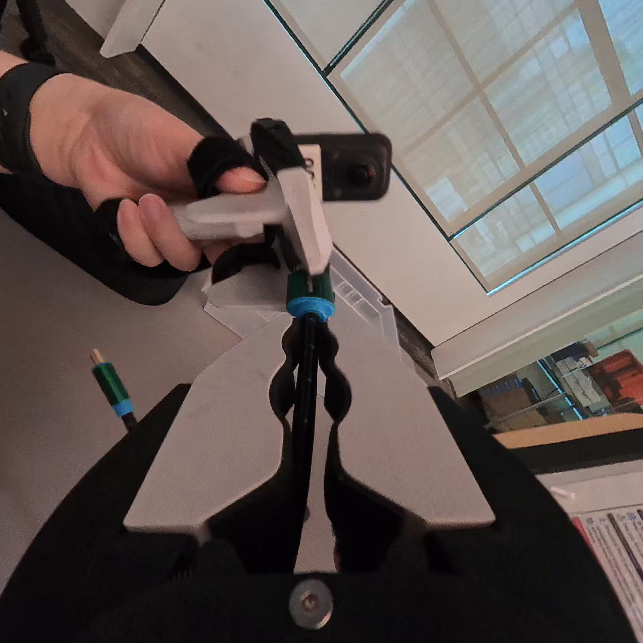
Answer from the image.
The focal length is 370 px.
**ok so point column 461, row 46 and the HDMI plug at pixel column 309, row 293, which one is further away from the camera in this shot
A: the HDMI plug at pixel column 309, row 293
B: point column 461, row 46**
B

**How far back from the lens is point column 535, row 199?
A: 5.82 meters
B: 2.99 meters
C: 1.53 meters**
B

**Is it point column 576, row 165 or point column 61, row 417 that's closer to the camera?
A: point column 61, row 417
B: point column 576, row 165**
A

**Please give distance of point column 509, row 427 from the HDMI plug at pixel column 309, row 293.
A: 8.85 meters
B: 4.05 meters
C: 5.99 meters
D: 2.74 meters**
B

**Please give distance of point column 461, row 46 from point column 535, row 199.
A: 1.23 meters
B: 4.40 meters
C: 2.33 meters**
A

**Hey, which is nearer the camera, point column 509, row 427 or point column 14, row 365?
A: point column 509, row 427
B: point column 14, row 365**
B

